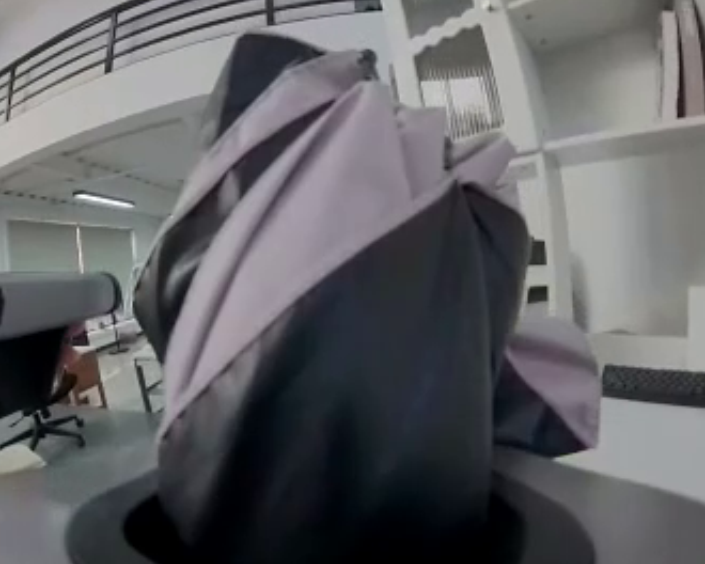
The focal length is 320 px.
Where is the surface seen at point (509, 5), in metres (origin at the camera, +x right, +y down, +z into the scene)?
(0.337, -0.566, 0.513)

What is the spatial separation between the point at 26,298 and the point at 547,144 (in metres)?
0.728

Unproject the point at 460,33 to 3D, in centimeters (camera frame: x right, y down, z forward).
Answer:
(24.7, -54.3, 59.2)

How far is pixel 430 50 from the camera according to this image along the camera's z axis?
2.121 ft

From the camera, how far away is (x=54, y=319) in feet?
0.395

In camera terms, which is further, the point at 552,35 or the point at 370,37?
the point at 370,37

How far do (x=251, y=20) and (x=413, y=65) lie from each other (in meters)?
2.225

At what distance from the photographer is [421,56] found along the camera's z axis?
66.5cm

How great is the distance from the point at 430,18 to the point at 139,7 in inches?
119.42

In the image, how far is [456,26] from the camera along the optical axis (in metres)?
0.593

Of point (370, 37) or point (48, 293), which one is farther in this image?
point (370, 37)

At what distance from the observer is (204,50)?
184.7 centimetres

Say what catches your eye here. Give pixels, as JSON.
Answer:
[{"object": "umbrella", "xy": [334, 353]}]

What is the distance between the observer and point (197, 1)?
1.973m

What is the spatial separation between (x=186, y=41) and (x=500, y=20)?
262.6cm

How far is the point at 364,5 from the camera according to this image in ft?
6.644

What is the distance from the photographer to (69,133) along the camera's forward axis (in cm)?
192.9

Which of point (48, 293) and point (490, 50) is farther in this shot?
point (490, 50)
